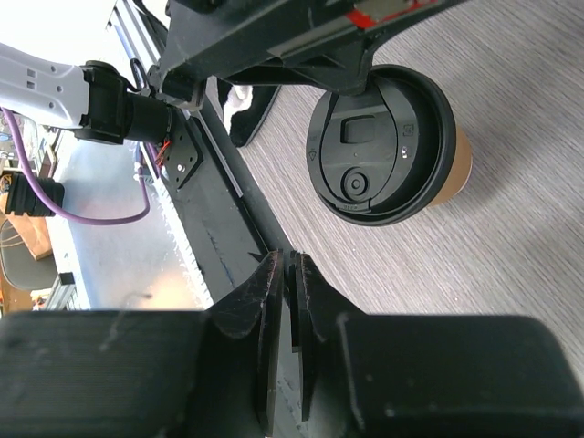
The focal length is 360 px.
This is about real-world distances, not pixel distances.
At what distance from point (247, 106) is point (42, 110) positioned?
20.3 cm

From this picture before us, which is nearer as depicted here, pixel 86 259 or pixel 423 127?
pixel 423 127

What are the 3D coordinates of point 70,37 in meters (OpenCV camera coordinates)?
(-0.410, -0.333, 0.651)

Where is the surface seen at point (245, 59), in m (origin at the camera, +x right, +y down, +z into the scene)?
(-0.013, -0.042, 0.094)

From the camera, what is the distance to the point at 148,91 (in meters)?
0.536

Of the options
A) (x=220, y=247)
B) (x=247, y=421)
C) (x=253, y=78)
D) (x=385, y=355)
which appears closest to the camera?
(x=385, y=355)

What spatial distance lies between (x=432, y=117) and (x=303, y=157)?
7.74 inches

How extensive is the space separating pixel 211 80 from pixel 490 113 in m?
0.340

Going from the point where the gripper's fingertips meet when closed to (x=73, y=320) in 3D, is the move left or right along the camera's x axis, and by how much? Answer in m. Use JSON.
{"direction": "left", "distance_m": 0.018}

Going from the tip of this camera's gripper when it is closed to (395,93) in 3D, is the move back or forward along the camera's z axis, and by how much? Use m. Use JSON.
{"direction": "forward", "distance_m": 0.022}

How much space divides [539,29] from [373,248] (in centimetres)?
19.2

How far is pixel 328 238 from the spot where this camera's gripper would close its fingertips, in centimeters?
19.3

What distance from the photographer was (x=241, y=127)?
402mm

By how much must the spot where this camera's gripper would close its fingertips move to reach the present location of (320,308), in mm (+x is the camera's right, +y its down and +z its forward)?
(9, 4, -63)

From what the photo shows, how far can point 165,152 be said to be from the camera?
0.512 metres

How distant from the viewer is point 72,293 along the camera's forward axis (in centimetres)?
75.3

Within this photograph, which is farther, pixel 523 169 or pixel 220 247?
pixel 220 247

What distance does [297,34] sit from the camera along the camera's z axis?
7.6cm

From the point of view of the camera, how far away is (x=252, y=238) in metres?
0.404

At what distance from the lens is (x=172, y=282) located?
0.508 metres

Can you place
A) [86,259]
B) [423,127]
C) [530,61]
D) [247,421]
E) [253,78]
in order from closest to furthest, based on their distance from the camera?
[247,421] < [253,78] < [423,127] < [530,61] < [86,259]

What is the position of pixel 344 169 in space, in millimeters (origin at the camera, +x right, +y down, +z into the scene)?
(28, -27, 197)

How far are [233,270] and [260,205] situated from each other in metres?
0.084

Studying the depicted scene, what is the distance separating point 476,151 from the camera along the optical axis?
255mm

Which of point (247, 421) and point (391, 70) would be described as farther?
point (391, 70)

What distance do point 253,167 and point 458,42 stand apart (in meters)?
0.232

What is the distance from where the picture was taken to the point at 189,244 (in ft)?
1.578
